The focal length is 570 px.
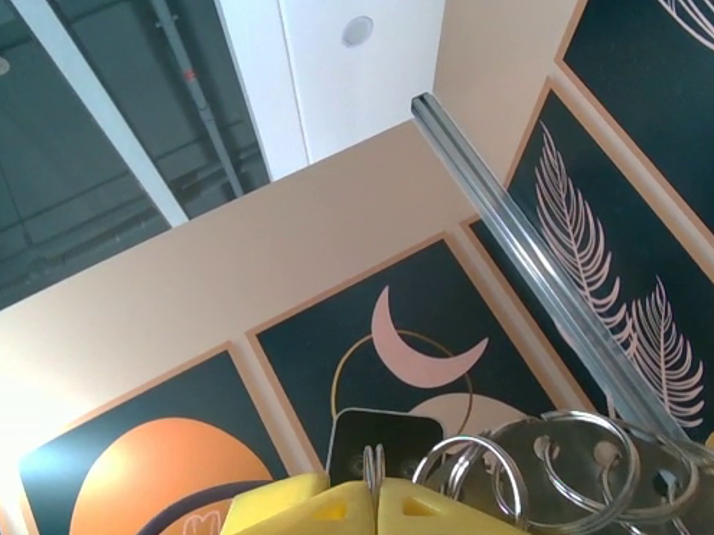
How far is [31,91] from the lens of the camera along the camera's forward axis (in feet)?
8.303

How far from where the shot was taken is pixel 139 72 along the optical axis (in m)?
2.533

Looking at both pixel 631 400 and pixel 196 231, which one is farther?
pixel 196 231

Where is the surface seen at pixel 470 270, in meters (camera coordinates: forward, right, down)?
(0.825, 0.165, 0.005)

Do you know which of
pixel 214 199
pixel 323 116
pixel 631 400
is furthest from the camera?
pixel 214 199

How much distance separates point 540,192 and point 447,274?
0.558 ft

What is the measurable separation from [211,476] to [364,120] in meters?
2.198

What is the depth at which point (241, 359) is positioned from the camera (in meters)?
0.778

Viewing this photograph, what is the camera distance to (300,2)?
203.0 centimetres

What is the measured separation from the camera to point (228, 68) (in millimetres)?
2662

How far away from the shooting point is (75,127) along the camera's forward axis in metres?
2.778

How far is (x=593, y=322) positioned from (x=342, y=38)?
1785mm

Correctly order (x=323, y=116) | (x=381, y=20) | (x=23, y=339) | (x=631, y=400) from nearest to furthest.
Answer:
(x=631, y=400) → (x=23, y=339) → (x=381, y=20) → (x=323, y=116)

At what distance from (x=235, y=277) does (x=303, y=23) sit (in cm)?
156.8

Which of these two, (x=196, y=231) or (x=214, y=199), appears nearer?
(x=196, y=231)

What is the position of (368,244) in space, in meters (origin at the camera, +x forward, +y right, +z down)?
(0.844, 0.017, -0.033)

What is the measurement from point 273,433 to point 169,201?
6.638 ft

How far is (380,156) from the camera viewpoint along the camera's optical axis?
2.950ft

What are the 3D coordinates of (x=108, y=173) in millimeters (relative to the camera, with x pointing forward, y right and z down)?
(3104, -1333, -500)

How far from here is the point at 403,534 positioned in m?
0.069

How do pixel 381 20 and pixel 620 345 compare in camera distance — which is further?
pixel 381 20

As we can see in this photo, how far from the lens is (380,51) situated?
2.344m

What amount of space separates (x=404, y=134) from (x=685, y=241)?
1.556ft
